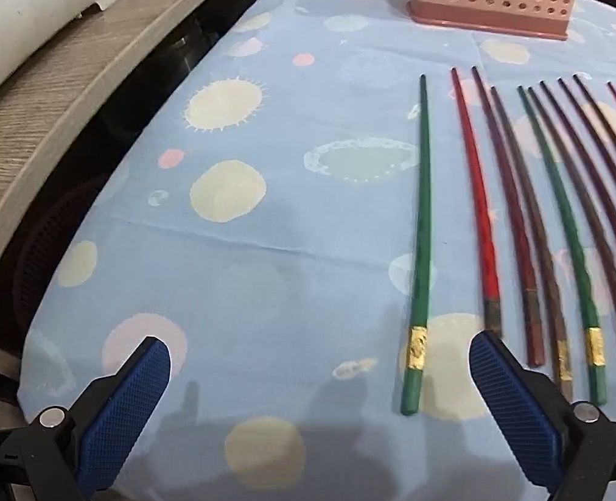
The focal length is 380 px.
Looking at the surface at x=365, y=319 and the surface at x=99, y=51, the one further back is the surface at x=99, y=51.
The surface at x=11, y=384 sits 21.1 cm from the camera.
As the crow flies, the surface at x=571, y=235 to the surface at x=365, y=319 is 13.0 cm.
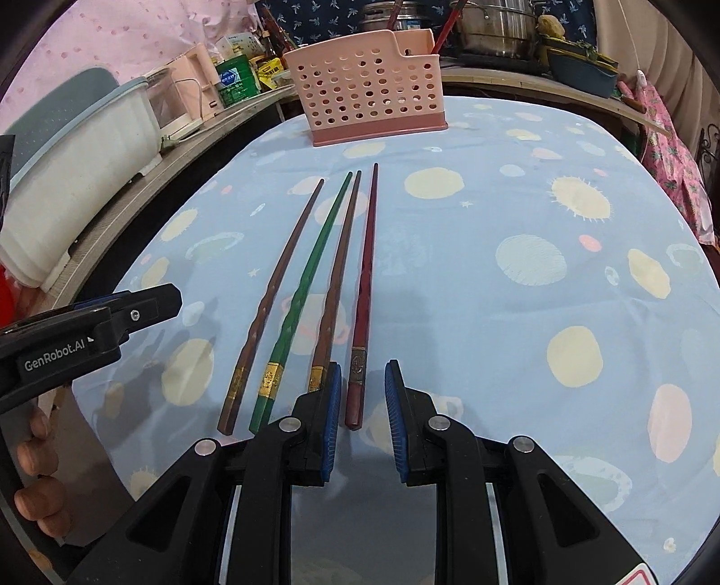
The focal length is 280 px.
Looking at the surface at x=413, y=445 and the surface at x=555, y=239, the one further back is the surface at x=555, y=239.
The surface at x=494, y=347 sits 12.6 cm from the camera.
As the crow flies, the surface at x=151, y=228 to the surface at x=578, y=423 is 53.6 cm.
